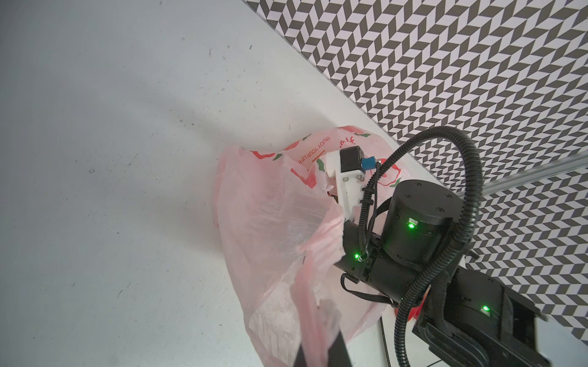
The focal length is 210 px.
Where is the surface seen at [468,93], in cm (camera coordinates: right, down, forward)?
(42.2, -27.0, 56.1)

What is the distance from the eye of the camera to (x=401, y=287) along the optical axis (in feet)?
0.675

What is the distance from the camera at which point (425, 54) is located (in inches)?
19.64

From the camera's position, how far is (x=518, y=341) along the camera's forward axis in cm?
16.0

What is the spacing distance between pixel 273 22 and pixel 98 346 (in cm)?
61.4

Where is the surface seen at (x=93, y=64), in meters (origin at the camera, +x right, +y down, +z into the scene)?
(-0.280, -0.160, 0.262)

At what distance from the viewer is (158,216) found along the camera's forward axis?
0.259 meters

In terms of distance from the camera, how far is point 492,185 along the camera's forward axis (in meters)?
0.827

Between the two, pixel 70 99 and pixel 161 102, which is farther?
pixel 161 102

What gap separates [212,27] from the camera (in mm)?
377

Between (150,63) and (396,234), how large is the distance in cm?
39.8

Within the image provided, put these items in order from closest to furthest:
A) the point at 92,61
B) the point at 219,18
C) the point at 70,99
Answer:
the point at 70,99 → the point at 92,61 → the point at 219,18

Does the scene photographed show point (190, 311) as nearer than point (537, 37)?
Yes

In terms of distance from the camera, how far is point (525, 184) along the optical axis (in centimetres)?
76.1

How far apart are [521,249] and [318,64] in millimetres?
860

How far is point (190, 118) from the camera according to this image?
313mm

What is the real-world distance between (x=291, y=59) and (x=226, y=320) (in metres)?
0.509

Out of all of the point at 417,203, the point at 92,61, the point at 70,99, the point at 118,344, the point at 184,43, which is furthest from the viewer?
the point at 184,43

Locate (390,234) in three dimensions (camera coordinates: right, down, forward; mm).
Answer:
(78, 34, 207)

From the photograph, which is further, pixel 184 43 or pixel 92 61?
pixel 184 43

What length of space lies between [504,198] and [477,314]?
2.835 feet

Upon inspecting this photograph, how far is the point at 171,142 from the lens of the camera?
289mm

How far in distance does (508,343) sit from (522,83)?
65.4 centimetres
